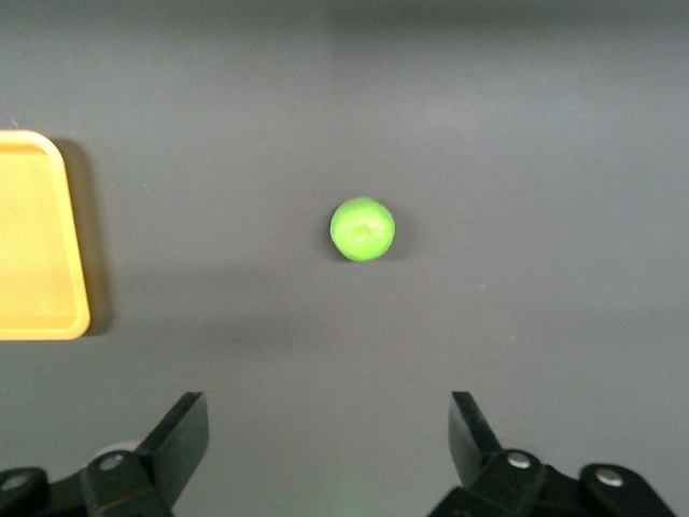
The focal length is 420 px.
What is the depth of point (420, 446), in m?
0.615
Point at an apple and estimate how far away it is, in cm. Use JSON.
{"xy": [362, 228], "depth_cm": 46.3}
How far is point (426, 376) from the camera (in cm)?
58.7
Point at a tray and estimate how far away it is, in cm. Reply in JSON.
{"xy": [43, 321], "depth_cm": 56.1}
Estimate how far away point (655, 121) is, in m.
0.502
